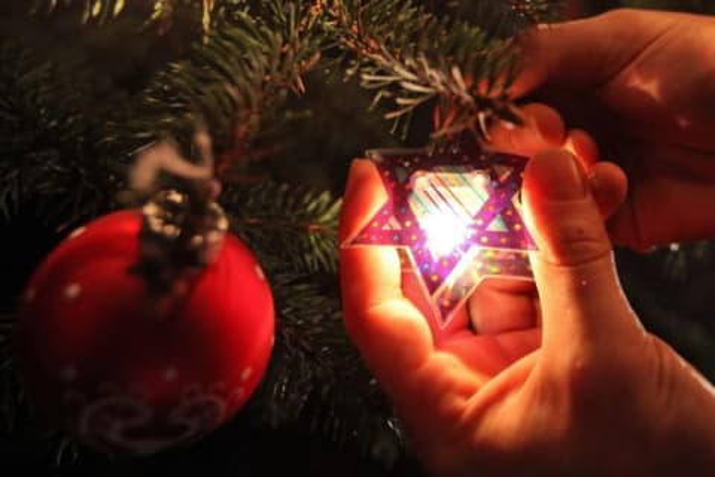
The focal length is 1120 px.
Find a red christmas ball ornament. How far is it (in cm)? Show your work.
Pixel: (143, 336)
Edge pixels: (21, 351), (271, 318)
Size in pixels = sqrt((271 - 21)^2 + (351 - 318)^2) = 252 px
Real size: about 7.0 cm
Depth = focal length * real size / size in pixels = 1120 * 7.0 / 252 = 31.1 cm
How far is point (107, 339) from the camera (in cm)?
30.4
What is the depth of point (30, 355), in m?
0.31
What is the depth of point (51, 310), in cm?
31.1
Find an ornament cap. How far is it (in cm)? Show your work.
Pixel: (179, 236)
Edge pixels: (148, 279), (206, 201)
Size in pixels = sqrt((206 - 148)^2 + (279 - 201)^2) = 97 px
Real size: about 2.6 cm
Depth = focal length * real size / size in pixels = 1120 * 2.6 / 97 = 30.0 cm
